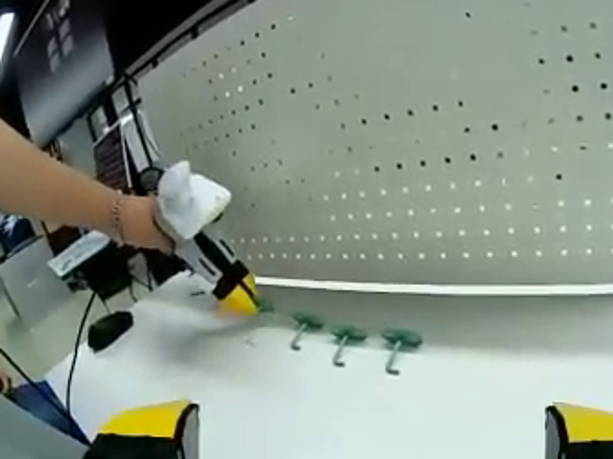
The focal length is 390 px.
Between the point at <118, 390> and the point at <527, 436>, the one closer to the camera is the point at <527, 436>.
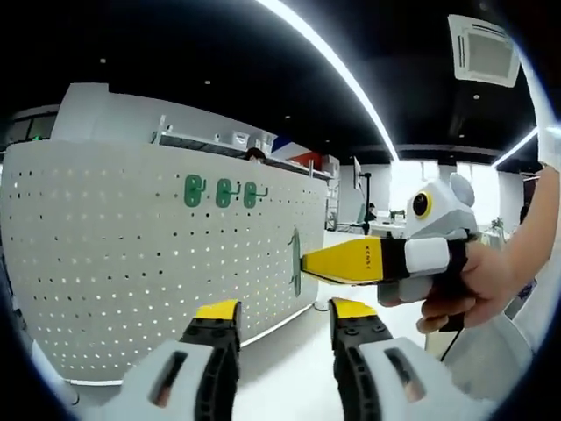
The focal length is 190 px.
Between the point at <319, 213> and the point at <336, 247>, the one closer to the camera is the point at <336, 247>.
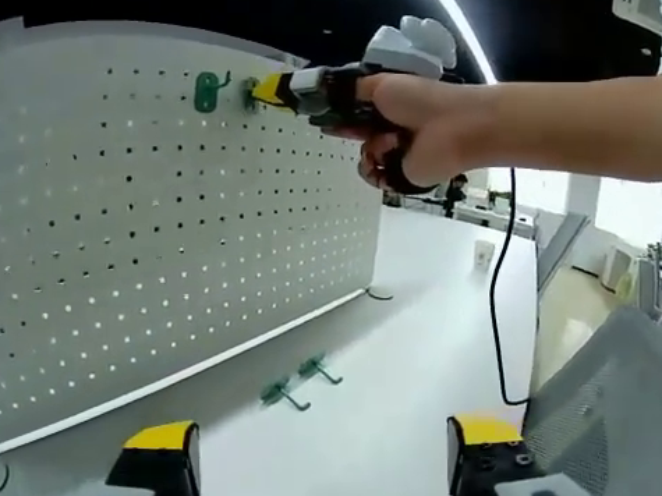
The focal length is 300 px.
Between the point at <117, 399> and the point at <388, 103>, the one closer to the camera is the point at <388, 103>.
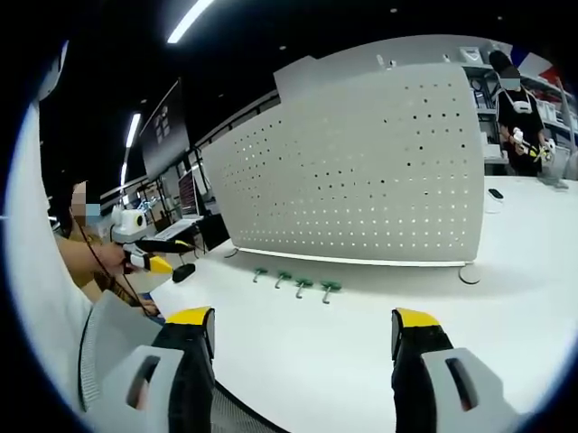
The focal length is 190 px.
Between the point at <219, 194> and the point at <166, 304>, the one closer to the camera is the point at <166, 304>.
